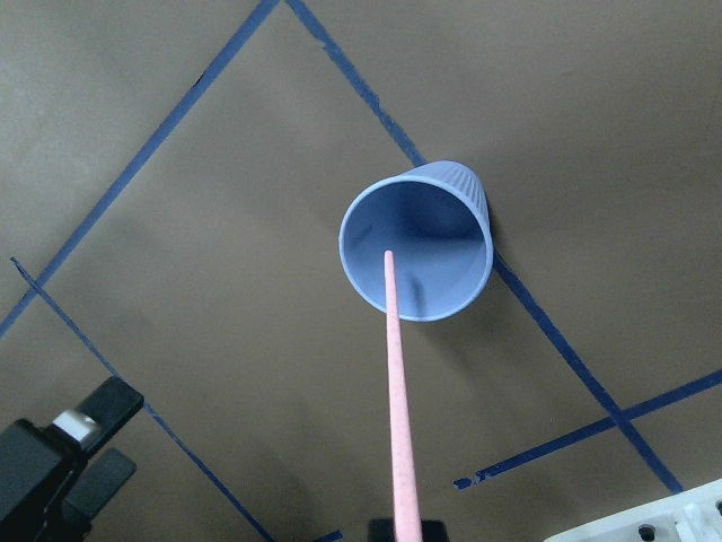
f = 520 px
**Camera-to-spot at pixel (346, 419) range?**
47.2 cm

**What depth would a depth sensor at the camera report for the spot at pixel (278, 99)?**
37.9 cm

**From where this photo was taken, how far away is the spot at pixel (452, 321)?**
40.3 cm

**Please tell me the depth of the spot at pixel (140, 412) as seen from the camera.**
55.4 cm

